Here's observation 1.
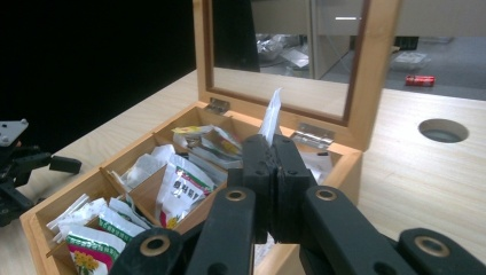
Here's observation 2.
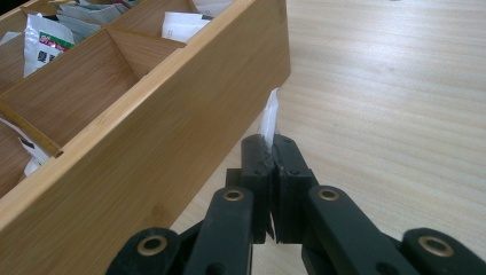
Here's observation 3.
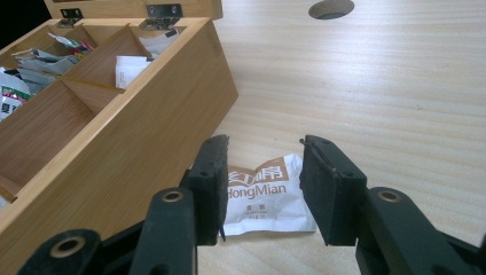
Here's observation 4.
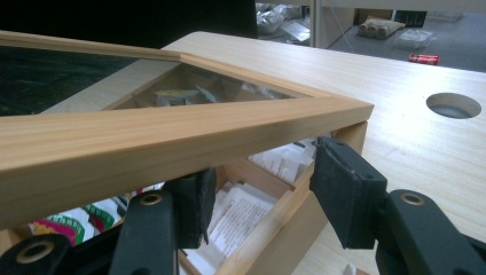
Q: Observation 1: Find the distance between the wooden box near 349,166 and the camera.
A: 0.197 meters
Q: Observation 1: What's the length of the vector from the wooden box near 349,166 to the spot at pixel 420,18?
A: 1.433 meters
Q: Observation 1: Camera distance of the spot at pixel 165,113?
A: 0.496 meters
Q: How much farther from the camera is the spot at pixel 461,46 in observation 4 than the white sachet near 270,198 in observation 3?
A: 1.331 meters
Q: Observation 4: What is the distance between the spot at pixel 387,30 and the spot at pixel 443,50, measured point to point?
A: 0.343 meters
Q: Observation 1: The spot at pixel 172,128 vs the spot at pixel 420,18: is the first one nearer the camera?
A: yes
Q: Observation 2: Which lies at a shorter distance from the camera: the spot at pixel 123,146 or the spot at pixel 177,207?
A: the spot at pixel 123,146
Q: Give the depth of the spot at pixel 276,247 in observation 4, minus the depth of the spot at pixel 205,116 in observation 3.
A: -0.052 meters
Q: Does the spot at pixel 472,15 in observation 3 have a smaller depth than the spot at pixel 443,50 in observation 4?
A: yes
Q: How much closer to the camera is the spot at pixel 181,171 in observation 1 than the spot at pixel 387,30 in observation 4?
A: 1.408 meters
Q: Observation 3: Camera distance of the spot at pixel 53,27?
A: 0.264 meters
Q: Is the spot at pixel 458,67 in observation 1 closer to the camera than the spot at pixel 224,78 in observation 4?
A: no
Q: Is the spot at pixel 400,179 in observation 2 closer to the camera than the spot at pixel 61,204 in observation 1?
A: yes
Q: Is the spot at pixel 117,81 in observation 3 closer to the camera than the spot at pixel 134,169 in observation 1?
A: yes
